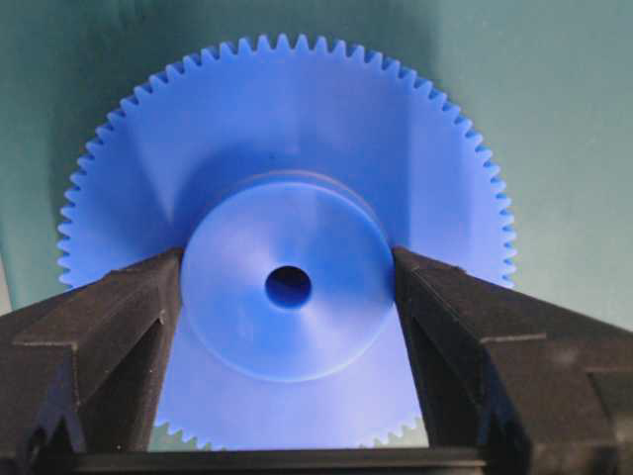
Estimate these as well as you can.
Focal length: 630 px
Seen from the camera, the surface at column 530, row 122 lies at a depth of 7 inches.
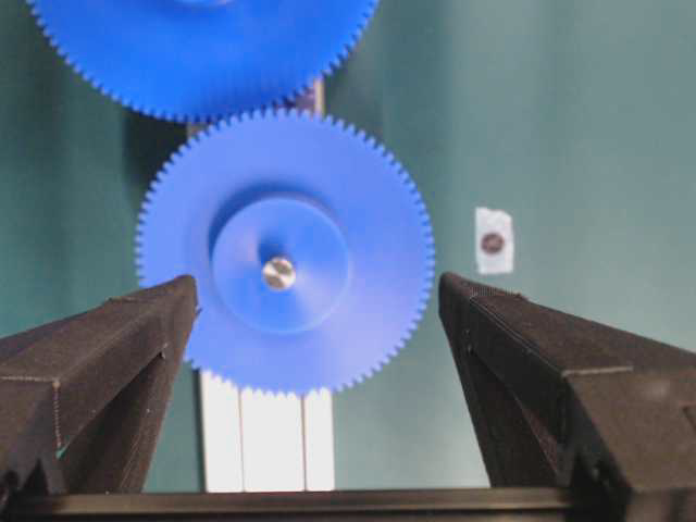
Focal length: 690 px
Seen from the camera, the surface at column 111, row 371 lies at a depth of 5 inches.
